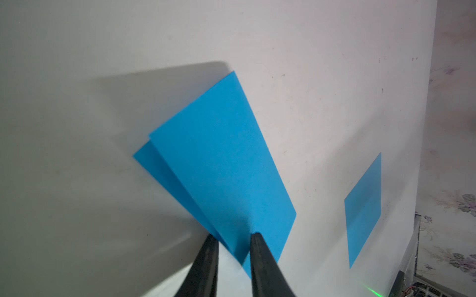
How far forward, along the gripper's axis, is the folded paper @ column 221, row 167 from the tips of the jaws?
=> 0.012m
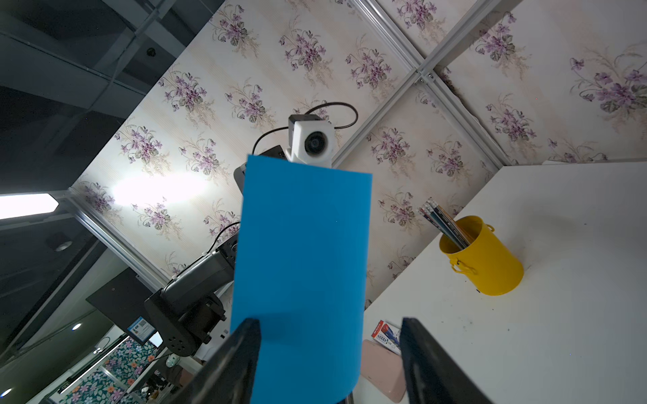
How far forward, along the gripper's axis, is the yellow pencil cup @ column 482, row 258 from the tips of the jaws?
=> 0.262m
